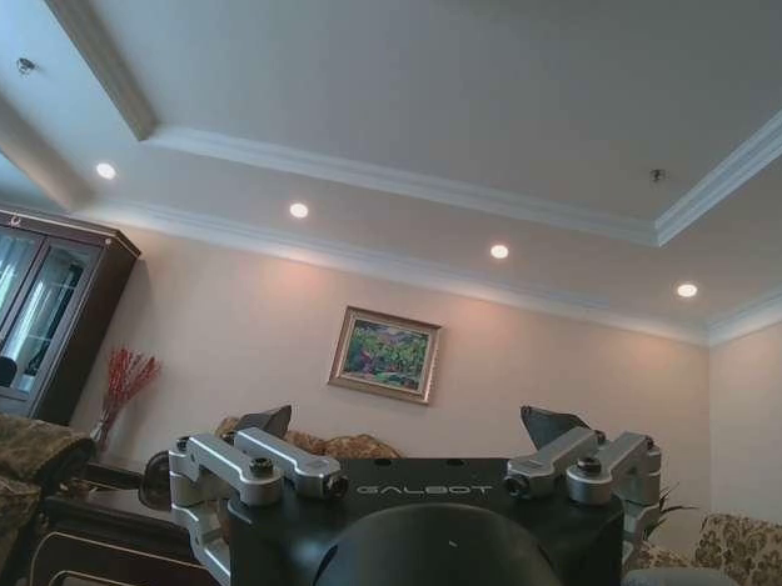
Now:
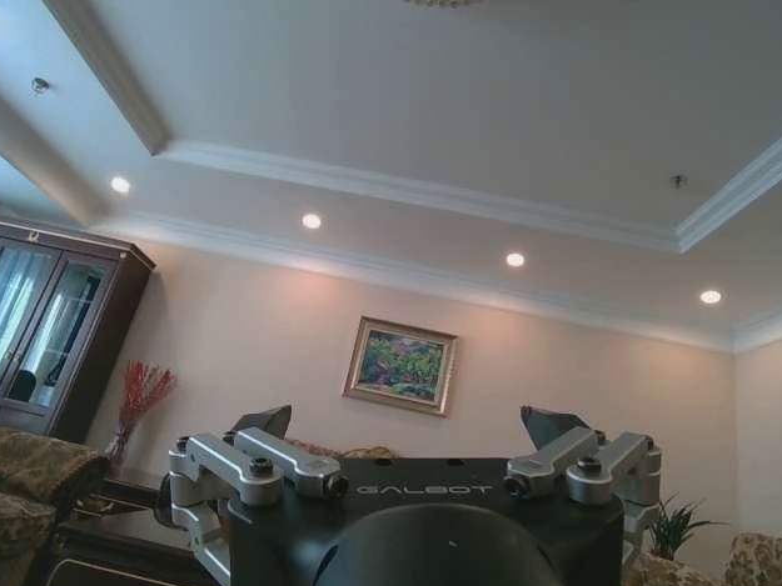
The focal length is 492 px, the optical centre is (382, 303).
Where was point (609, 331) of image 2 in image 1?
[590, 324]
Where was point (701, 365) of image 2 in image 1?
[677, 357]
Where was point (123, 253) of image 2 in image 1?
[108, 239]
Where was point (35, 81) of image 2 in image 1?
[20, 61]
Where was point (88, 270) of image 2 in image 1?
[71, 257]
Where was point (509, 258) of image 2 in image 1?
[494, 249]
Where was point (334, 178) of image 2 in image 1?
[322, 167]
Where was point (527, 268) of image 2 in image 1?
[510, 259]
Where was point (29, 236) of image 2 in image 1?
[11, 221]
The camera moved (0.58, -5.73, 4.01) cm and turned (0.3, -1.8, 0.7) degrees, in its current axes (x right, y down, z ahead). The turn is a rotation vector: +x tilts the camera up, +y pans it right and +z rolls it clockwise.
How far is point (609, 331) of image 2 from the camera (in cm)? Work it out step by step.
Same point in image 1: (590, 324)
Lens distortion: small
With the camera's turn undone = (590, 324) rotated by (-0.3, 1.8, -0.7) degrees = (609, 324)
Parallax in y = 324 − 331 = -7 px, too small to triangulate
Depth ≈ 390.0 cm
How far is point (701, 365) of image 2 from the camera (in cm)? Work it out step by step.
Same point in image 1: (677, 357)
Lens distortion: small
With the camera's turn undone = (677, 357) rotated by (-0.3, 1.8, -0.7) degrees = (699, 357)
Parallax in y = 357 − 365 = -8 px, too small to triangulate
Depth ≈ 381.0 cm
